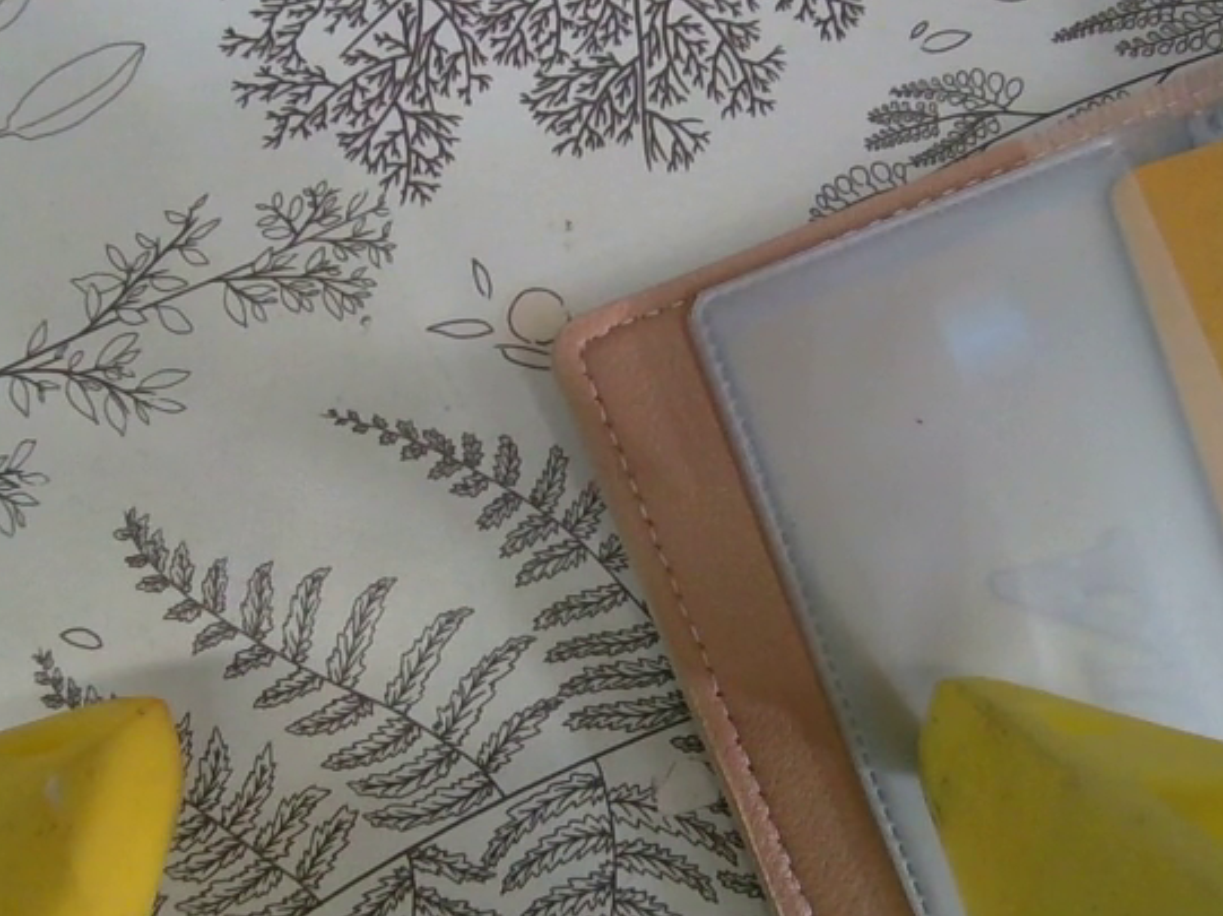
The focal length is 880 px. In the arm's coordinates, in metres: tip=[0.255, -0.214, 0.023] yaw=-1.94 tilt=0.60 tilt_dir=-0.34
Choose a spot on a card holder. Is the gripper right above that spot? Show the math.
Card holder: pixel (894, 437)
Where the gripper would land: (550, 716)
Gap right in the picture ≈ 0.040 m
Gap up in the picture ≈ 0.032 m
Picture right, in the arm's axes = (cos(yaw), sin(yaw)) = (cos(-1.94), sin(-1.94)) = (-0.361, -0.933)
Picture up, in the arm's axes = (-sin(yaw), cos(yaw)) = (0.933, -0.361)
Move = gap right * picture right + gap up * picture up = 0.040 * (-0.361, -0.933) + 0.032 * (0.933, -0.361) = (0.015, -0.049) m
Goal = tip + move = (0.255, -0.214) + (0.015, -0.049) = (0.270, -0.263) m
Distance to move = sqrt(0.015^2 + (-0.049)^2) = 0.051 m
Lined up (within 0.02 m)? 0.051 >= 0.02, so no
